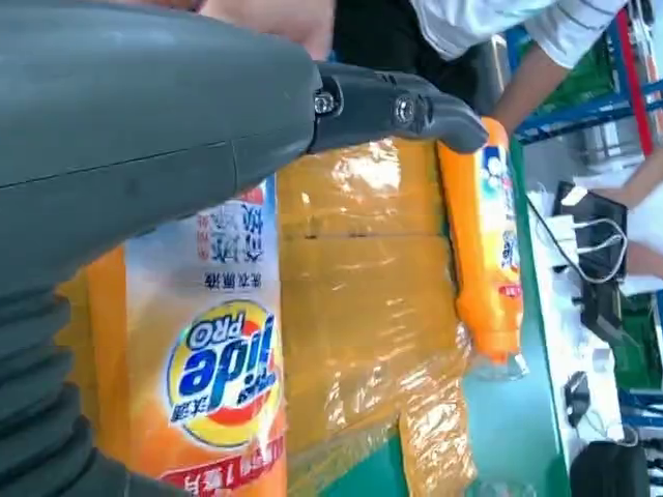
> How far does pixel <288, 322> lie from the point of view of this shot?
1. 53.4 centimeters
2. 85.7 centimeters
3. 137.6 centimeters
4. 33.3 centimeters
4. 33.3 centimeters
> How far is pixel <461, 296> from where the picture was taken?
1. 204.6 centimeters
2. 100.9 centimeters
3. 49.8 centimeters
3. 49.8 centimeters
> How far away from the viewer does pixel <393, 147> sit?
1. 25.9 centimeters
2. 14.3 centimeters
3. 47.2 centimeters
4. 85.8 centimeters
3. 47.2 centimeters
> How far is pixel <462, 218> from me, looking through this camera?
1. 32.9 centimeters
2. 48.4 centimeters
2. 48.4 centimeters
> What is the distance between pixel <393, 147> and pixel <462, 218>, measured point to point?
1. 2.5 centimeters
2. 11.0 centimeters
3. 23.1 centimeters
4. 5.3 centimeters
2. 11.0 centimeters
